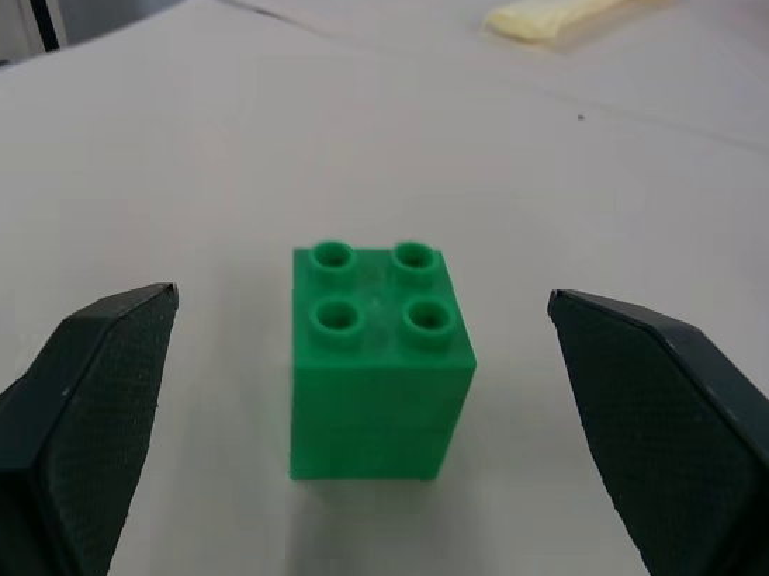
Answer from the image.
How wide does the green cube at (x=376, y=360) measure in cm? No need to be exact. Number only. 3
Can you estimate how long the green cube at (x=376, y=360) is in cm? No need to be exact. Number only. 5
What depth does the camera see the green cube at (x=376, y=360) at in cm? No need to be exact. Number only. 9
